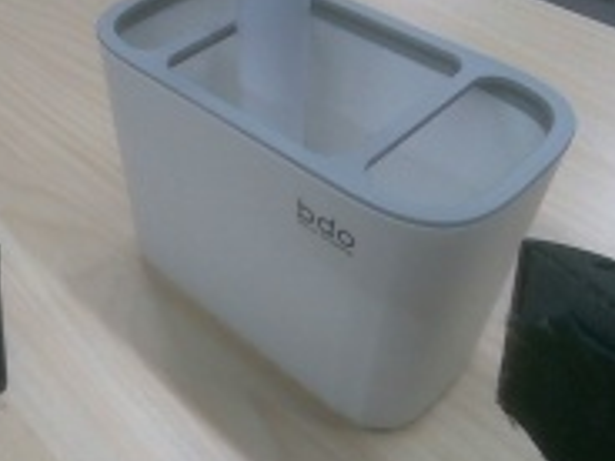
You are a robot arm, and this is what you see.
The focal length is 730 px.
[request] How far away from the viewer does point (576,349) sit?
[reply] Roughly 8.9 centimeters from the viewpoint.
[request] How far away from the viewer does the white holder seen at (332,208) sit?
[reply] Roughly 19.8 centimeters from the viewpoint.
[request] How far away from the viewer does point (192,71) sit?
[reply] Roughly 24.1 centimeters from the viewpoint.
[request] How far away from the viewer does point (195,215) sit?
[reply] Roughly 25.4 centimeters from the viewpoint.
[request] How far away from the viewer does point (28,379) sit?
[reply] Roughly 27.1 centimeters from the viewpoint.
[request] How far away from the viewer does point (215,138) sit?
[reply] Roughly 21.6 centimeters from the viewpoint.
